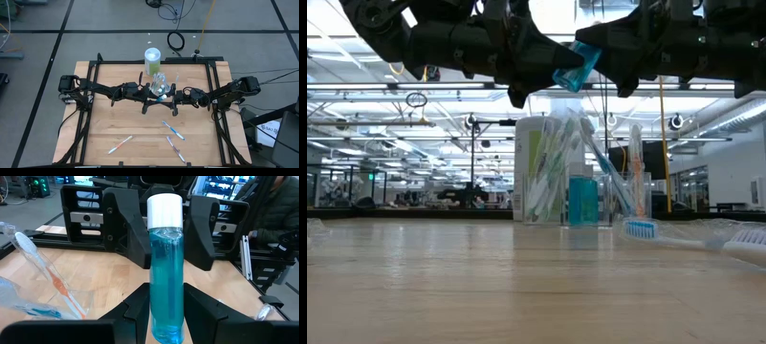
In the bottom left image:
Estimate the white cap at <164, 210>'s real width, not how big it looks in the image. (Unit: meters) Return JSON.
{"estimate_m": 0.021}
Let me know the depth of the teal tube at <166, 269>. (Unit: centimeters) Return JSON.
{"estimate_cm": 8.7}
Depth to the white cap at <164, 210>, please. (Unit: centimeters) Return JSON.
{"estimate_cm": 8.7}
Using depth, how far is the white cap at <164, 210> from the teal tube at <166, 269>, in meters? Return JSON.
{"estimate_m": 0.034}
